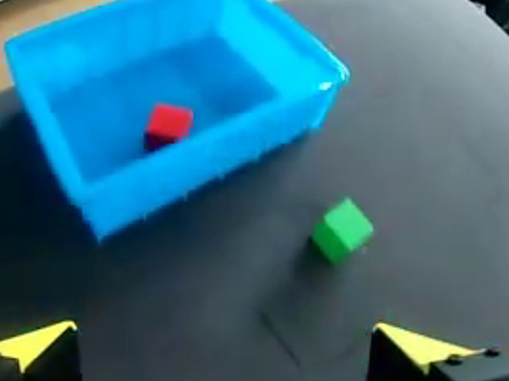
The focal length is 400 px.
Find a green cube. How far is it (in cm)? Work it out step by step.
Pixel: (343, 228)
Opposite edges: (318, 255), (363, 210)
Size in pixels = sqrt((363 - 318)^2 + (255 - 210)^2) = 64 px
Physical size: about 4.7 cm
Depth = focal length * physical size / size in pixels = 400 * 4.7 / 64 = 29.4 cm
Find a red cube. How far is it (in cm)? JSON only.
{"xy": [167, 123], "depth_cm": 29.5}
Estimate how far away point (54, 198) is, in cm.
28.7
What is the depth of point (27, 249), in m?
0.263
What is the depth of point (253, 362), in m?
0.242
